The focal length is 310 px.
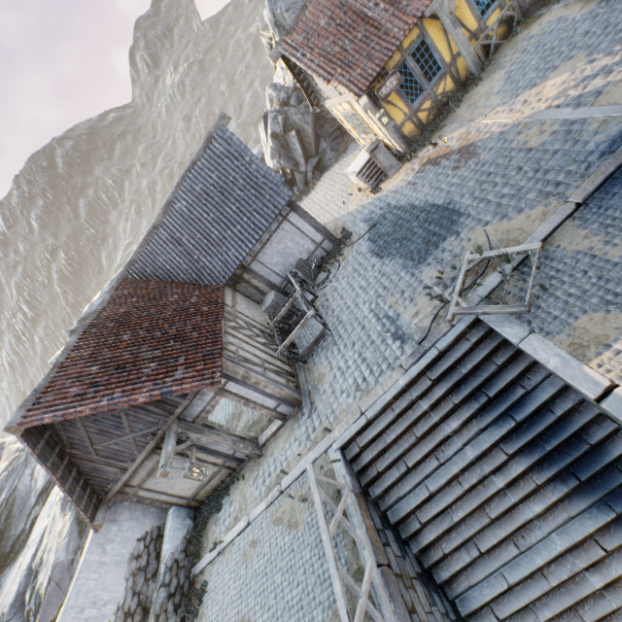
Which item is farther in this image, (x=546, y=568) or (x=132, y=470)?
(x=132, y=470)

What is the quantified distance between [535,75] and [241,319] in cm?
1135

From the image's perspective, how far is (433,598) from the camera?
5840 millimetres

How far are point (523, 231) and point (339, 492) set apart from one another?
6.85 m

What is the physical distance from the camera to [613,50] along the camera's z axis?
7.15 metres

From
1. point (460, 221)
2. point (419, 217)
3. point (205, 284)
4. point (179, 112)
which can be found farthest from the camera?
point (179, 112)

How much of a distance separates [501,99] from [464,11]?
3.68 m

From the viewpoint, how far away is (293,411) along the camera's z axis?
9352mm

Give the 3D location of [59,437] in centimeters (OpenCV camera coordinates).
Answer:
(-616, 311, 763)

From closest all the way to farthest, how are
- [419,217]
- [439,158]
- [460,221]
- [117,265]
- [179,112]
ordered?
[460,221] → [419,217] → [439,158] → [117,265] → [179,112]

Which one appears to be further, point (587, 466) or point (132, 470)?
point (132, 470)

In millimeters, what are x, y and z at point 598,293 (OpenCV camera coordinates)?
(4628, -290, 5012)

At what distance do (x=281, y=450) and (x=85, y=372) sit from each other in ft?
18.3

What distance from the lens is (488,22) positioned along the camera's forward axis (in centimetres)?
1062

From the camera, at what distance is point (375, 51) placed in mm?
10242

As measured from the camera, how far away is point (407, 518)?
6.71 m

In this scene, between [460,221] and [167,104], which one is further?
[167,104]

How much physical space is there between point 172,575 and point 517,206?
13363 millimetres

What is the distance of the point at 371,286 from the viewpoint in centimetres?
970

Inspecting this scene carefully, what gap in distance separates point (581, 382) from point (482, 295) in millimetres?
2376

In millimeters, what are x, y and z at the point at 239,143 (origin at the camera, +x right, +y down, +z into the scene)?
(-2543, -5968, 11070)

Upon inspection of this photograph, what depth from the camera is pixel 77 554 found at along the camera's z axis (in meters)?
10.5

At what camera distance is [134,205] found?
7156 centimetres
